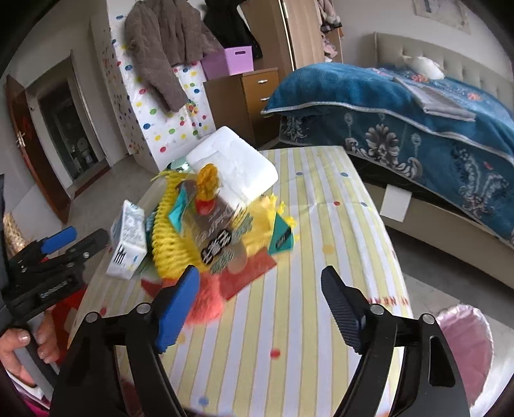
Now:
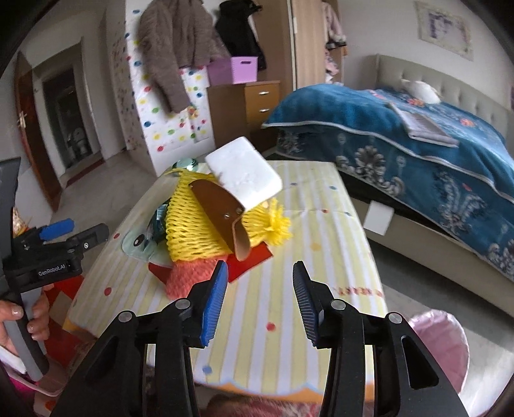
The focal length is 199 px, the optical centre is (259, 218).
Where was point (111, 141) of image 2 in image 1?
[114, 147]
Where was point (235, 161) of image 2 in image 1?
[219, 154]
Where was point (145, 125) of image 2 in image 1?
[144, 127]
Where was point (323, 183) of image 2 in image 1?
[333, 170]
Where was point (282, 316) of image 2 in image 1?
[288, 340]
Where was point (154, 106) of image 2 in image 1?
[151, 107]
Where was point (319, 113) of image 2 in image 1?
[321, 93]
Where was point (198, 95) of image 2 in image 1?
[196, 91]
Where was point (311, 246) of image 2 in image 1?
[323, 249]
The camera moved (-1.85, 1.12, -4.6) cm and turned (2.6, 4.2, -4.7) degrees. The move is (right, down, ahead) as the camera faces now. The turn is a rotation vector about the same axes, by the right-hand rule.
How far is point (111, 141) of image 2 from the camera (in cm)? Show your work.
Match in image 1: (114, 147)
Lens distortion: too large to triangulate
Depth ≈ 206.6 cm
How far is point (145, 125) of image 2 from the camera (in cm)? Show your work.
Match in image 1: (144, 127)
Lens distortion: too large to triangulate
Depth ≈ 111.6 cm
